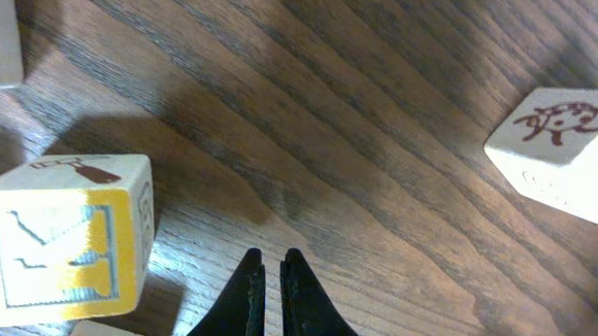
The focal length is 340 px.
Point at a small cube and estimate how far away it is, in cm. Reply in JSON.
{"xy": [541, 146], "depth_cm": 10.2}
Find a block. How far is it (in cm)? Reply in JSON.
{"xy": [60, 215], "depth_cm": 6.7}
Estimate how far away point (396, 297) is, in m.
0.127
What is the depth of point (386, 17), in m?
0.102
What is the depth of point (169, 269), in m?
0.106
